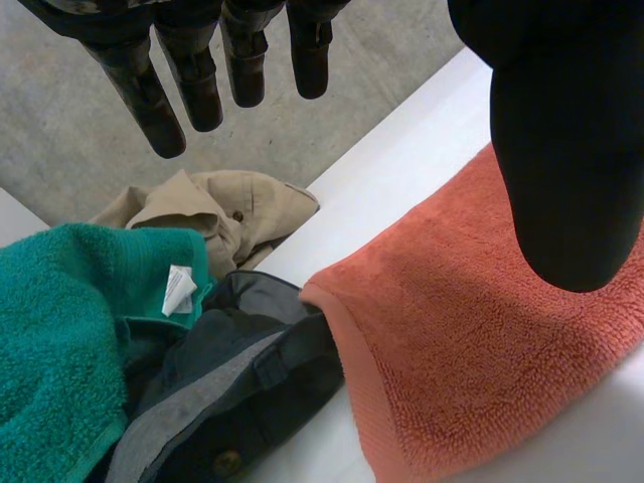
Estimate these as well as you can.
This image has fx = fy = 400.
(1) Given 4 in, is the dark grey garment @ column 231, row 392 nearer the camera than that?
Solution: no
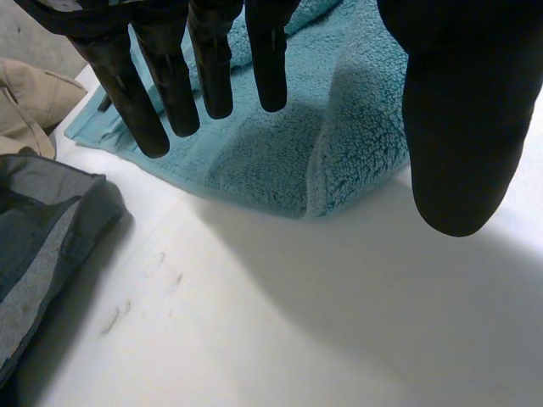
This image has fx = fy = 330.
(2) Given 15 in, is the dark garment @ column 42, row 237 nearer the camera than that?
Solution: yes
